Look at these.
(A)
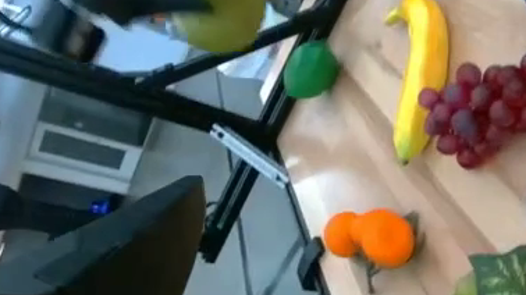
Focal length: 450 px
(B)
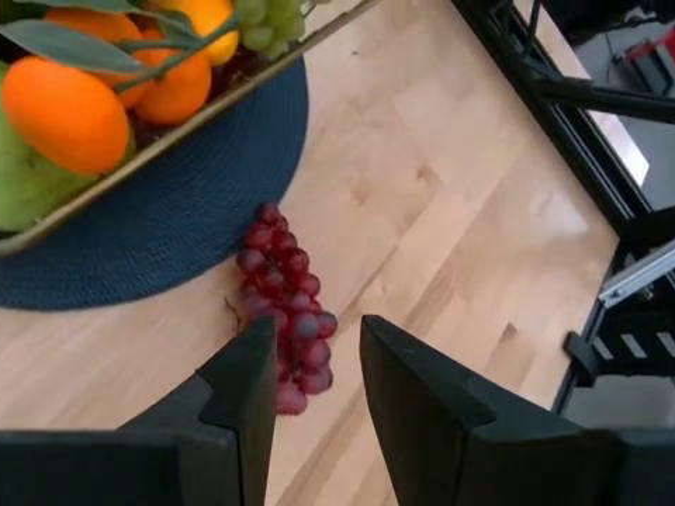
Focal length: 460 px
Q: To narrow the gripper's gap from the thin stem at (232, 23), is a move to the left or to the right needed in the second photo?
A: left
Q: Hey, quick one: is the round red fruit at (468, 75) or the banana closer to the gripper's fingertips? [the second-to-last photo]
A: the round red fruit
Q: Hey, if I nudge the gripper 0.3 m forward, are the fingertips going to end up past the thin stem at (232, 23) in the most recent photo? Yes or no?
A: yes
